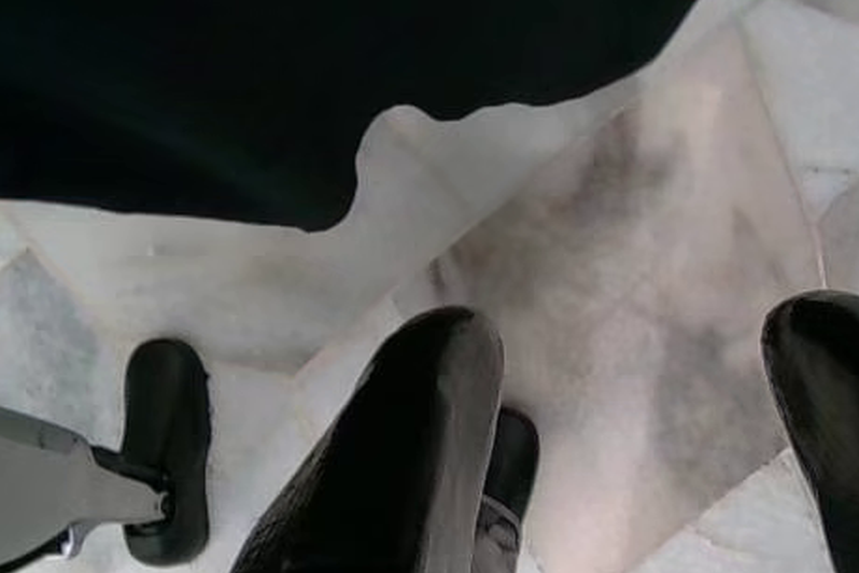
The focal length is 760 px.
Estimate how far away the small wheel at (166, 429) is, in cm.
63.1
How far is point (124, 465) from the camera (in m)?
0.553
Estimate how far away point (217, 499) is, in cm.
65.1
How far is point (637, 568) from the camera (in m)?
0.644
